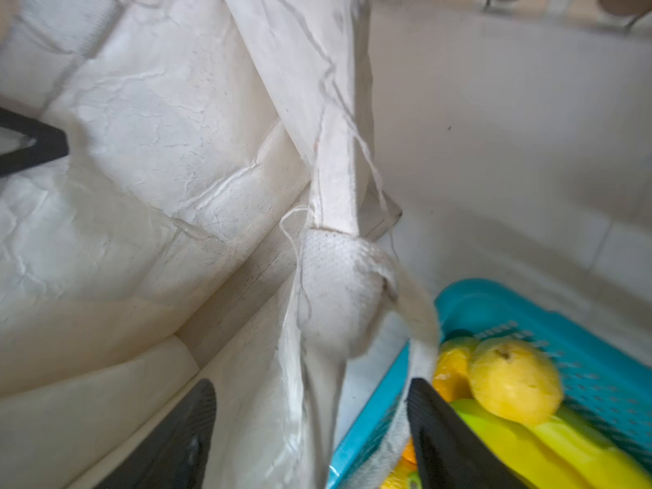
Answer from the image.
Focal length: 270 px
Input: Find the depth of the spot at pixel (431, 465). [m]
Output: 0.082 m
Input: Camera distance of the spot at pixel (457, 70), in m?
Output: 0.368 m
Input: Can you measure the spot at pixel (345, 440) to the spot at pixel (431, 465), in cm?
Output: 14.2 cm
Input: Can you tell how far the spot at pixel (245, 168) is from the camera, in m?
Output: 0.266 m
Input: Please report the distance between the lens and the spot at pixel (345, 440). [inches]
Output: 8.0 in
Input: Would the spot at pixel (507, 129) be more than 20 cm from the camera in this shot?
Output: Yes
